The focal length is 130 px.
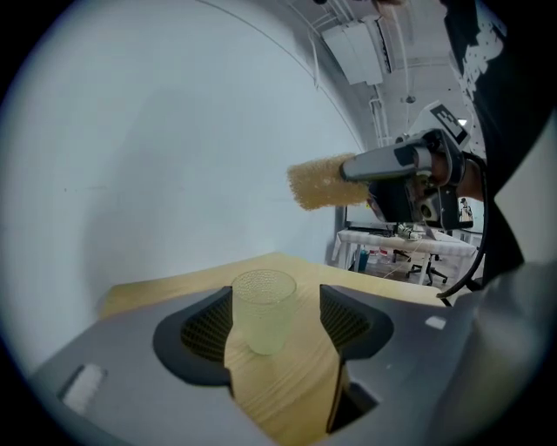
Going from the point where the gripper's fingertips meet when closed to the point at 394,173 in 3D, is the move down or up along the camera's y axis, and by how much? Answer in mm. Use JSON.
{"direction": "up", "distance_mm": 103}

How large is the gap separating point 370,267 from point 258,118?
2.492 m

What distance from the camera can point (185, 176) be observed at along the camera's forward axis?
320mm

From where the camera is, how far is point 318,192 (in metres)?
0.143

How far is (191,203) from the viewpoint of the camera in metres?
0.339

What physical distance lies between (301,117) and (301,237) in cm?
76.9

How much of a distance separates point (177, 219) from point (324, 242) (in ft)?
3.165

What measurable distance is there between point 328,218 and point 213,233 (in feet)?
2.921

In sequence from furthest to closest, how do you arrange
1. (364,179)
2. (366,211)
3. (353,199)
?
1. (366,211)
2. (353,199)
3. (364,179)

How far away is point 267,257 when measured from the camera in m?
0.525

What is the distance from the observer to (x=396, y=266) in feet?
5.950

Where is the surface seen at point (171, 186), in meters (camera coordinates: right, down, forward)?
(-0.291, -0.101, 0.295)

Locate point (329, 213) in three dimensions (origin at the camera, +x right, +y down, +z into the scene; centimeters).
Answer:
(42.3, -8.0, 104.2)

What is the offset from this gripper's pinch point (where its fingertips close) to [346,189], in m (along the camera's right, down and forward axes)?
(0.069, -0.092, 0.024)

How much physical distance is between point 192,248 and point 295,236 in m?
0.512

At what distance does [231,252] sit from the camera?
1.467 ft

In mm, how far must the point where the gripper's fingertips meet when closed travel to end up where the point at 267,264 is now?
362

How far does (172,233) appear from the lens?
12.05 inches

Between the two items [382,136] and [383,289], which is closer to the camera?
[383,289]

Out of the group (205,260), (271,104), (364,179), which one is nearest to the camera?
(364,179)

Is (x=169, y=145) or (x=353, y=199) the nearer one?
(x=353, y=199)

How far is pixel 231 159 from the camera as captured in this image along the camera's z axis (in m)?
0.419

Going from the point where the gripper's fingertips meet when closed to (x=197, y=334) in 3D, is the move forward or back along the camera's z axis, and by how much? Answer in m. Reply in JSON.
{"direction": "back", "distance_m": 0.063}

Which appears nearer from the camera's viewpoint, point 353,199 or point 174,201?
point 353,199

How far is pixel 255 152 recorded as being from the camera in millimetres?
489

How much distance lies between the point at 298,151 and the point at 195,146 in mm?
547

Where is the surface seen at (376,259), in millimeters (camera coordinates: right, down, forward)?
(1814, 659, 2054)
